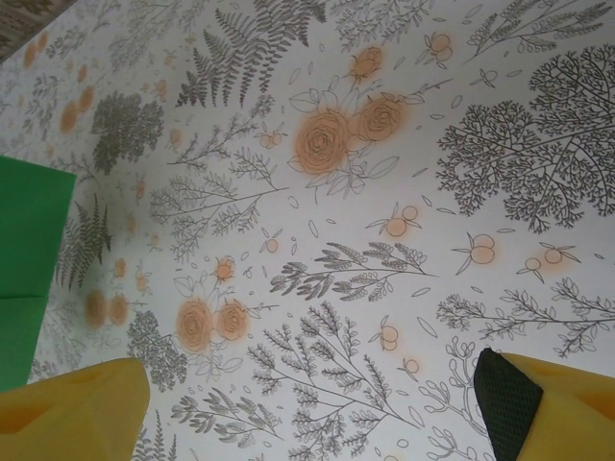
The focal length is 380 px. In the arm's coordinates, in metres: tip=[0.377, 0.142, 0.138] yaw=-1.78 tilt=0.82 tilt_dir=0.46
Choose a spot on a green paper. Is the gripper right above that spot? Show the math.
Green paper: pixel (28, 259)
Where the gripper would land: (442, 330)
Gap right in the picture ≈ -0.289 m
Gap up in the picture ≈ 0.049 m
Picture right, in the arm's axes = (cos(yaw), sin(yaw)) = (cos(-1.78), sin(-1.78)) = (-0.208, -0.978)
Picture up, in the arm's axes = (-sin(yaw), cos(yaw)) = (0.978, -0.208)
Move = gap right × picture right + gap up × picture up = -0.289 × (-0.208, -0.978) + 0.049 × (0.978, -0.208) = (0.108, 0.272) m
Target = tip + move = (0.377, 0.142) + (0.108, 0.272) = (0.485, 0.414) m
Length of the move = √(0.108² + 0.272²) = 0.293 m
Lined up (within 0.02 m)? 0.293 ≥ 0.02, so no
